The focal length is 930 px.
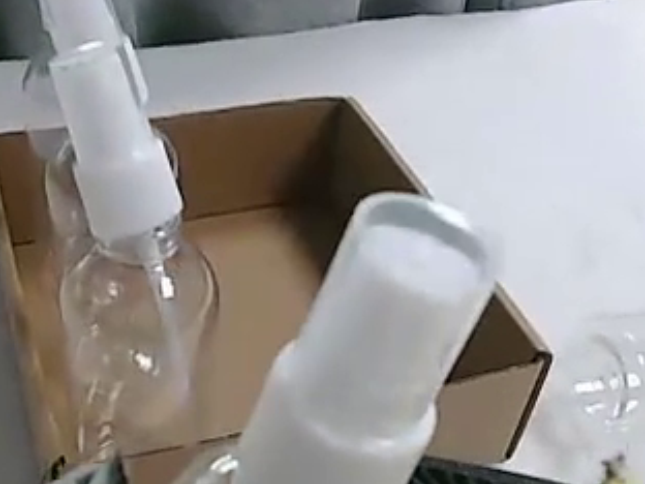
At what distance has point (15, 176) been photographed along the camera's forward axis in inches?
14.22

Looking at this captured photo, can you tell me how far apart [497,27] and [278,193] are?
0.198m

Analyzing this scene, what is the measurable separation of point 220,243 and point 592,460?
16.9cm

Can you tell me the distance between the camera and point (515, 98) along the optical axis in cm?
48.8

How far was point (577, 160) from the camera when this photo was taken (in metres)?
0.449

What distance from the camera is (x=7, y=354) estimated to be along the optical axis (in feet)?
1.110

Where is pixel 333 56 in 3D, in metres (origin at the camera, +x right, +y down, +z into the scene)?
(0.006, -0.099, 0.510)

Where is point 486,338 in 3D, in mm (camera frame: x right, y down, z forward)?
(50, 30, 297)

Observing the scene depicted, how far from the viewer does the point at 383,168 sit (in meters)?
0.378

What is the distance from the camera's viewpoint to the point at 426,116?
0.471 meters

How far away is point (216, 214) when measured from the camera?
0.407 metres

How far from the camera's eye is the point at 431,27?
541 mm

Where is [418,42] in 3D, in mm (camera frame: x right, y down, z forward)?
(51, -108, 526)

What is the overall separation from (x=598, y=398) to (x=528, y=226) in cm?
10.2

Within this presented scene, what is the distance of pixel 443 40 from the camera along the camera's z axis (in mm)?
529

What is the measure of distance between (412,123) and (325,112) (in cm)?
8.3

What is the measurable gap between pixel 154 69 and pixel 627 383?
28.9 cm
